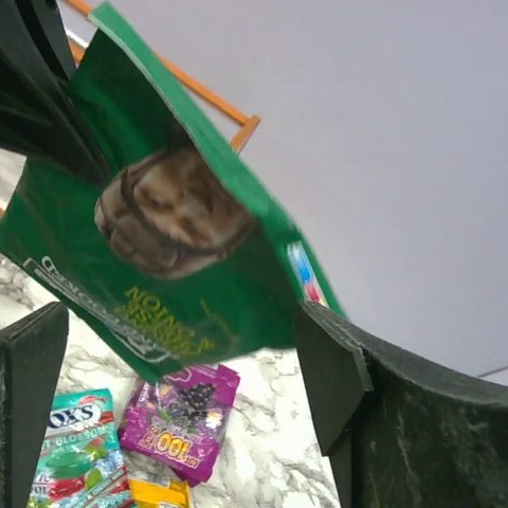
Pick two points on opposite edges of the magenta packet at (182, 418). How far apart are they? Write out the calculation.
Physical size ≈ 13.5 cm
Endpoints: (128, 402), (224, 430)
Apparent size = √((224 − 128)² + (430 − 402)²) = 100 px
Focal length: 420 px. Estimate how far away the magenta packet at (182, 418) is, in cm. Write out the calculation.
Distance from the camera = focal length × physical size / apparent size = 420 × 13.5 / 100 = 56.7 cm
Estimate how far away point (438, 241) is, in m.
0.59
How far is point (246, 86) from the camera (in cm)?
62.5
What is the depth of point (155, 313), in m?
0.27
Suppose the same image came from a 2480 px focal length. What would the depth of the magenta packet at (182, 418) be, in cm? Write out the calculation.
Distance from the camera = focal length × physical size / apparent size = 2480 × 13.5 / 100 = 334.8 cm
